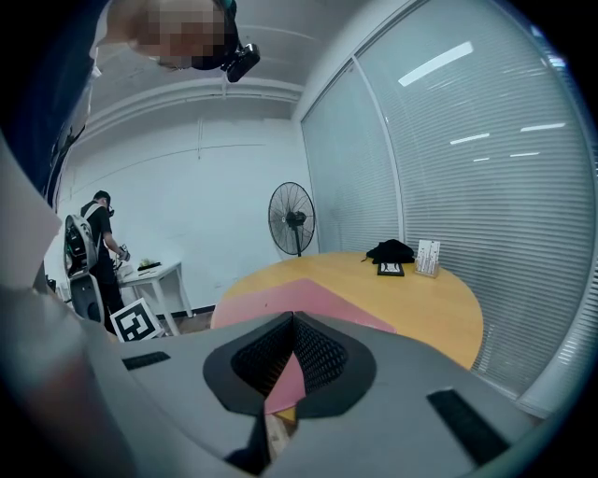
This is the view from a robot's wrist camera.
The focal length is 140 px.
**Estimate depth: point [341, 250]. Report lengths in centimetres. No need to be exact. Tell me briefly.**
Estimated at 135 cm.

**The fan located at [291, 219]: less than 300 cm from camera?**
yes

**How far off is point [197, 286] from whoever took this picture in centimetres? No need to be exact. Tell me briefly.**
Somewhere near 144 cm.

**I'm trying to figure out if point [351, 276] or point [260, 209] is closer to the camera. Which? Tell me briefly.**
Closer: point [351, 276]

